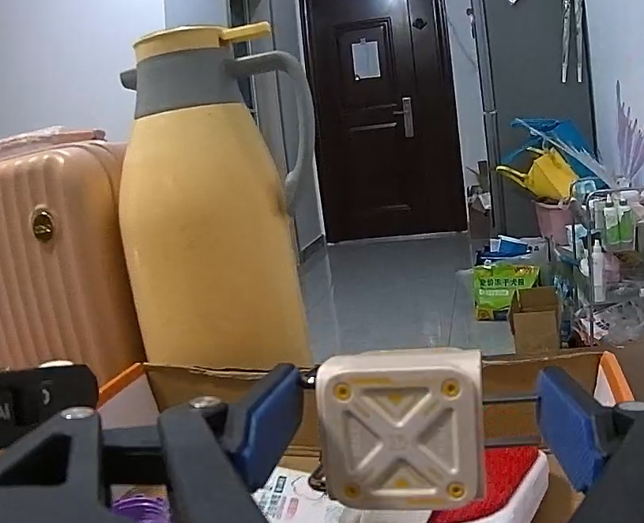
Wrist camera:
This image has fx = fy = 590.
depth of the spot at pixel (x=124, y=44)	9 ft
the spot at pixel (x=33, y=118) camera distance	9 ft
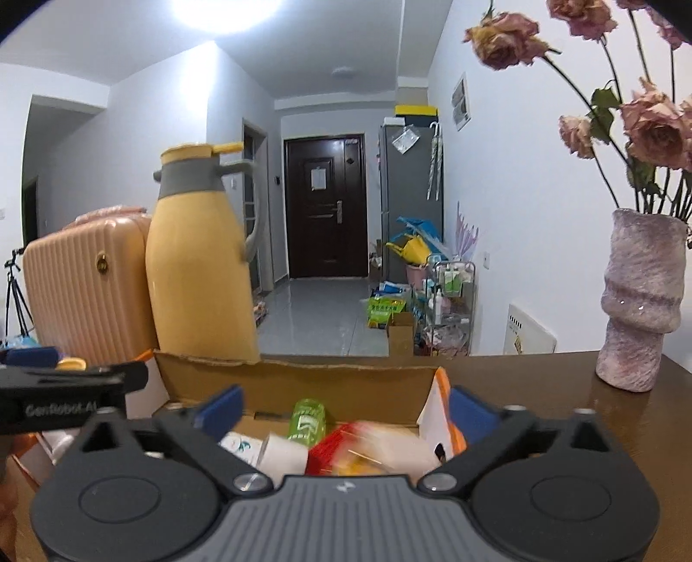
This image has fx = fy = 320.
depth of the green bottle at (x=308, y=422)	1 ft
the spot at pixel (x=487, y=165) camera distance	5 ft
